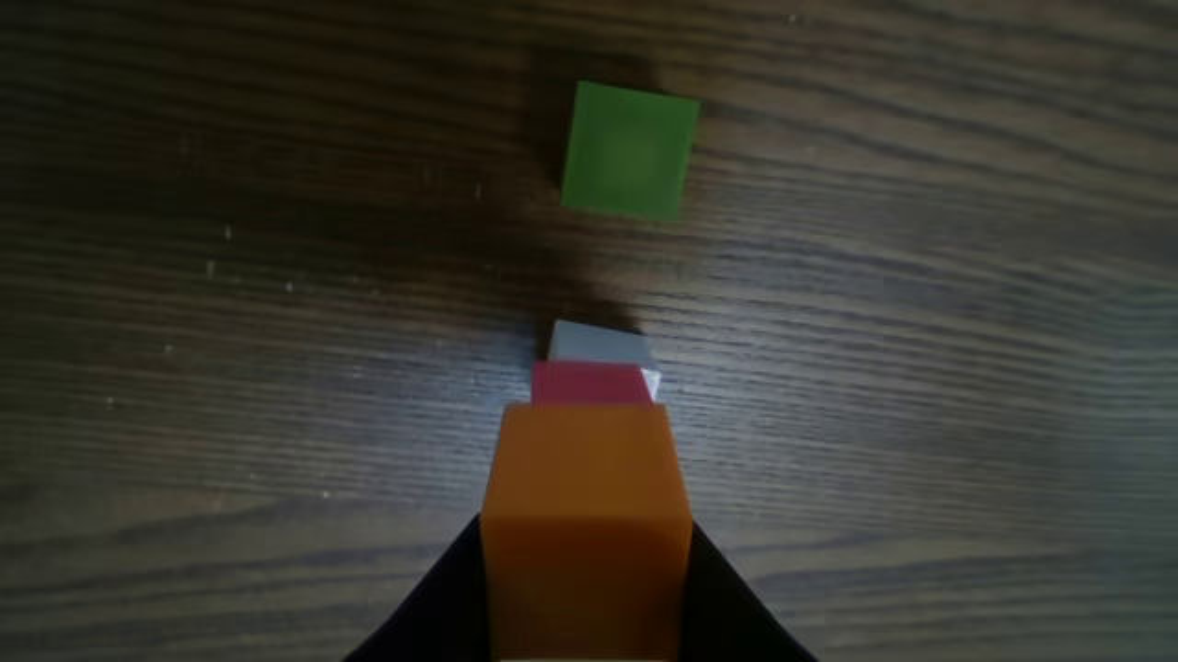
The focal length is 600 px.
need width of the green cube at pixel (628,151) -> About 1.0 inches
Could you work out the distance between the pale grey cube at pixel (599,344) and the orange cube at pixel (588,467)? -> About 3.1 inches
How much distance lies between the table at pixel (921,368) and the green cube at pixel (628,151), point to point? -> About 4.6 inches
